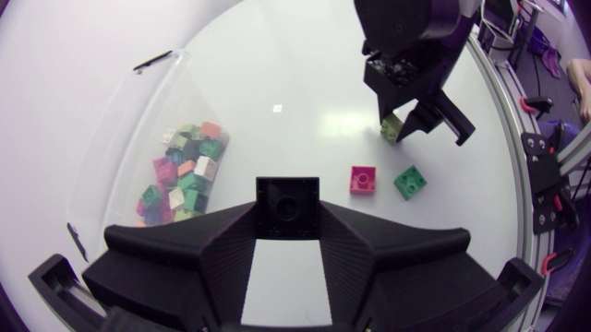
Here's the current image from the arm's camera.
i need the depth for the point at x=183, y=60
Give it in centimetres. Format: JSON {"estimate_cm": 21.4}
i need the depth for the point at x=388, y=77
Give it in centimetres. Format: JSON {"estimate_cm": 14.3}
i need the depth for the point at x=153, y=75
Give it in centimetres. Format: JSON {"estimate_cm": 26.8}
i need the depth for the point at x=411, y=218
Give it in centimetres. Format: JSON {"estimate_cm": 22.1}
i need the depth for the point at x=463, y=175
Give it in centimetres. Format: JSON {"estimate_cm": 21.6}
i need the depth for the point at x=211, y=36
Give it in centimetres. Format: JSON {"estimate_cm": 60.7}
